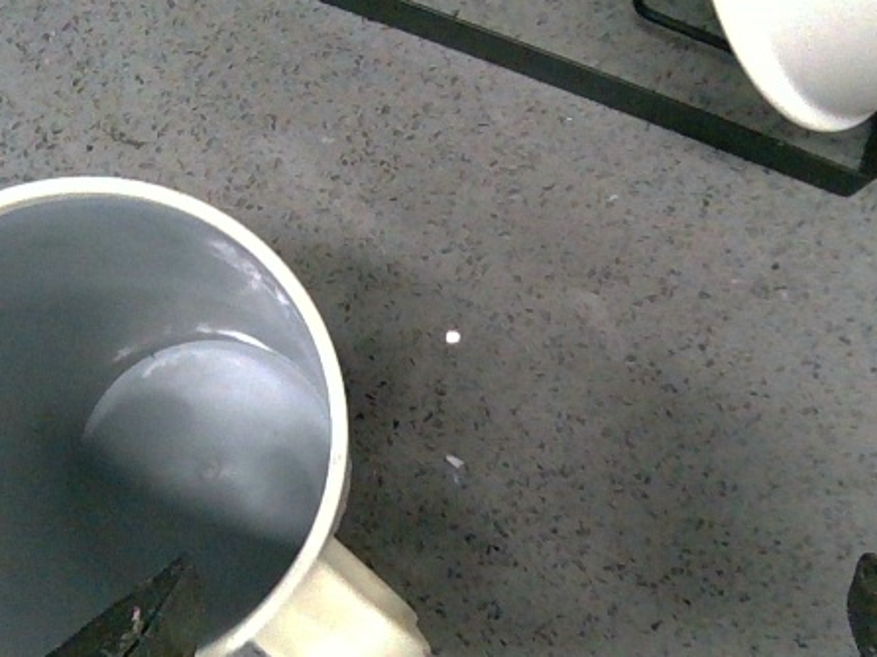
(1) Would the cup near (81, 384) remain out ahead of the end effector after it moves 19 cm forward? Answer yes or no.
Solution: No.
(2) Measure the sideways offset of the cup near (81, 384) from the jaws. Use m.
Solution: Left: 0.100 m.
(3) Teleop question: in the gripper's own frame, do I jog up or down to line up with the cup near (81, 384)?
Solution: Down.
